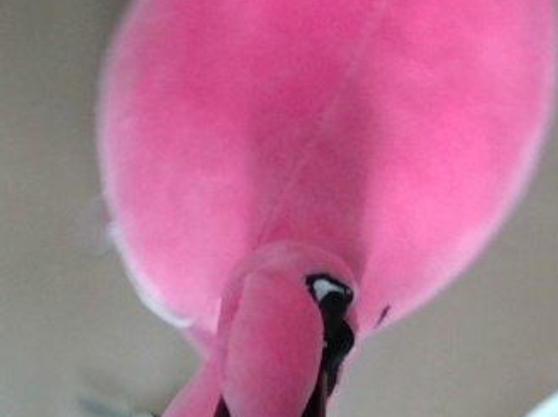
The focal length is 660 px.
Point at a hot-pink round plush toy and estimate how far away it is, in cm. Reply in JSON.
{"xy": [329, 78], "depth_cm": 17.8}
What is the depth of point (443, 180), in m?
0.175
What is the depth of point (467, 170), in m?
0.177
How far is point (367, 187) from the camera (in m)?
0.170
